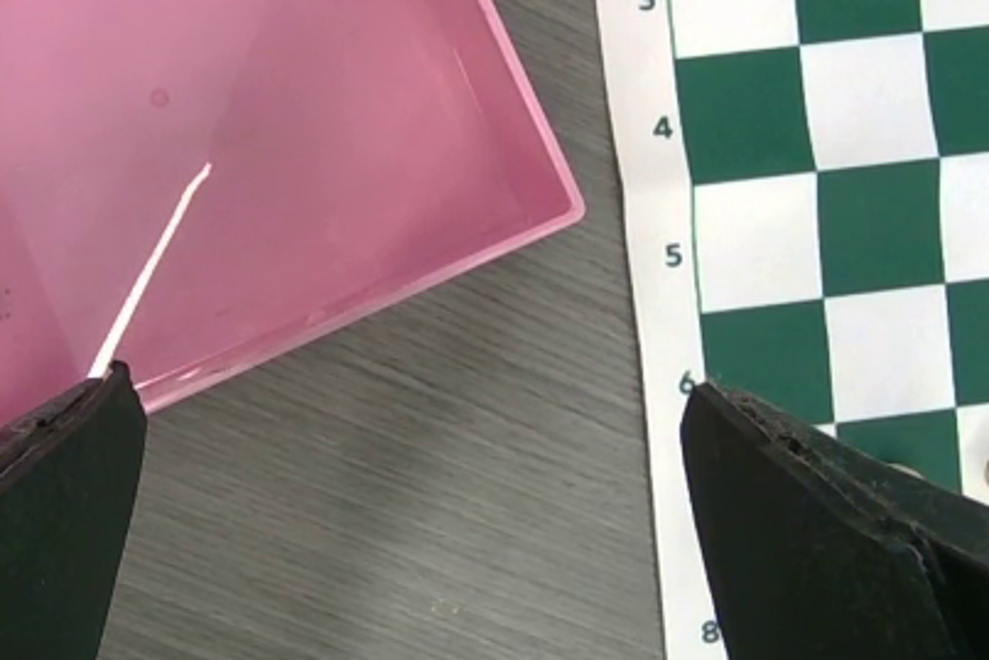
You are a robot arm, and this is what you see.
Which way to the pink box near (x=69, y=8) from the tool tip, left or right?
left
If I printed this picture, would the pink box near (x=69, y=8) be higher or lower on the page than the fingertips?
higher
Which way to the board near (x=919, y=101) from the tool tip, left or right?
right
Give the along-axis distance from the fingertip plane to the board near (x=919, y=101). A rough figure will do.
~14 cm
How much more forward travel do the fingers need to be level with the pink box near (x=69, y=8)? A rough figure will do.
~15 cm
